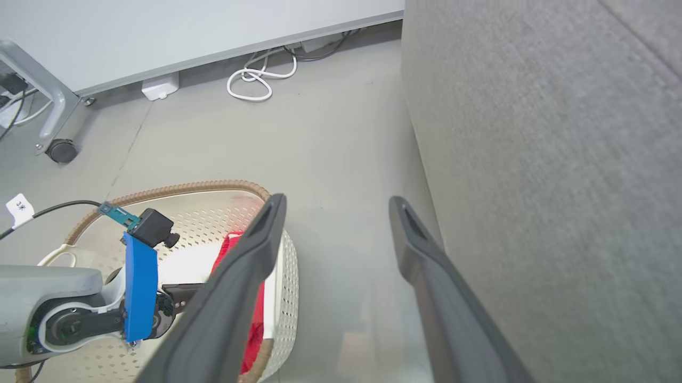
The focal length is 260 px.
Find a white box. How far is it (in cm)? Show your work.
Pixel: (160, 88)
Edges: (143, 92), (178, 83)
Size in pixels = √((178 − 143)² + (92 − 83)²) = 36 px
Actual size ≈ 9.6 cm
Distance = focal length × actual size / size in pixels = 260 × 9.6 / 36 = 69.3 cm
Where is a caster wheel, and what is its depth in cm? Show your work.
Pixel: (61, 150)
Edges: (55, 162), (70, 140)
Size in pixels = √((70 − 55)² + (162 − 140)²) = 27 px
Actual size ≈ 6.5 cm
Distance = focal length × actual size / size in pixels = 260 × 6.5 / 27 = 62.6 cm
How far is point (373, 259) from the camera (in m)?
0.391
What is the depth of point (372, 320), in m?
0.351
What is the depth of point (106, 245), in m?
0.341
